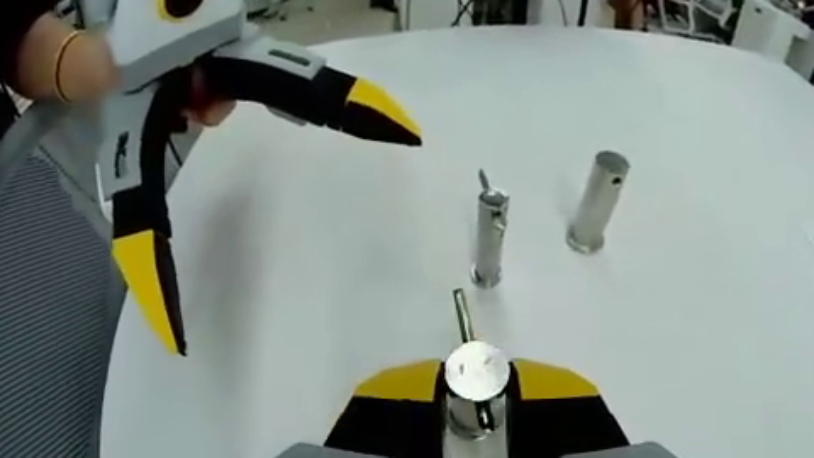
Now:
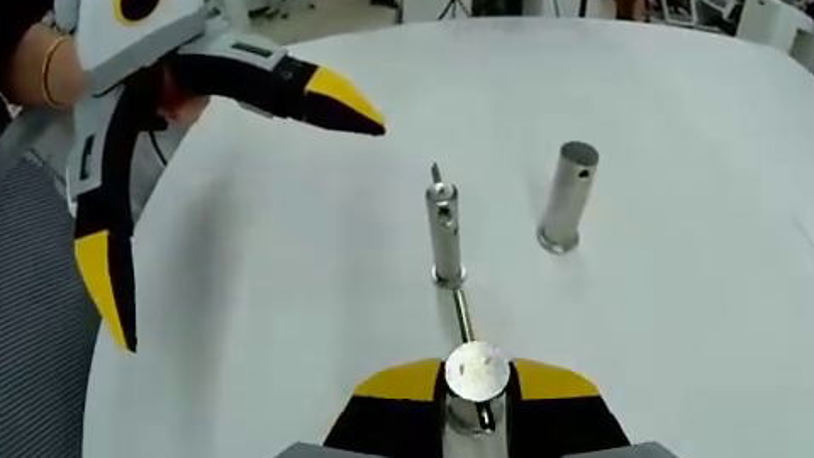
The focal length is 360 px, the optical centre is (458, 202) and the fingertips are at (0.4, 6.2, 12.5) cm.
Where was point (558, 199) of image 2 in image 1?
[589, 204]
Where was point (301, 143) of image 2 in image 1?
[325, 149]
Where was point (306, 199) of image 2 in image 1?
[335, 205]
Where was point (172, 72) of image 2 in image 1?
[202, 73]
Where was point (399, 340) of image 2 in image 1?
[415, 339]
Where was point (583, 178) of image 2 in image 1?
[615, 185]
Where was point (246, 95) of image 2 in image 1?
[280, 102]
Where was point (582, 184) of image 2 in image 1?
[613, 190]
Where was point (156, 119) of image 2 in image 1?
[179, 120]
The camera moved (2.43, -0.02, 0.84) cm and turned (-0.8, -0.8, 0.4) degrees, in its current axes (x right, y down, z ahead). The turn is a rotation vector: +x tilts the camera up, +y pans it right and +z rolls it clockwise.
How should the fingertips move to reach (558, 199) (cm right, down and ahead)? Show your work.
In image 1: (589, 204)
Lens distortion: too large to triangulate
Depth by eye: about 18.1 cm
Right of the camera: about 5.2 cm
Down from the camera: about -0.2 cm
From the fingertips = (right, down, depth) - fingertips = (5.2, -0.2, 18.1) - (0.4, 6.2, 12.5) = (4.8, -6.4, 5.6) cm
Is that point where the fingertips would close? no
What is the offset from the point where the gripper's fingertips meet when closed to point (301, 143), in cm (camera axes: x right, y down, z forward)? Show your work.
In image 1: (325, 149)
Lens distortion: too large to triangulate
Depth by eye: about 28.5 cm
Right of the camera: about -13.5 cm
Down from the camera: about -5.1 cm
From the fingertips = (right, down, depth) - fingertips = (-13.5, -5.1, 28.5) - (0.4, 6.2, 12.5) = (-13.9, -11.3, 16.0) cm
Is that point where the fingertips would close? no
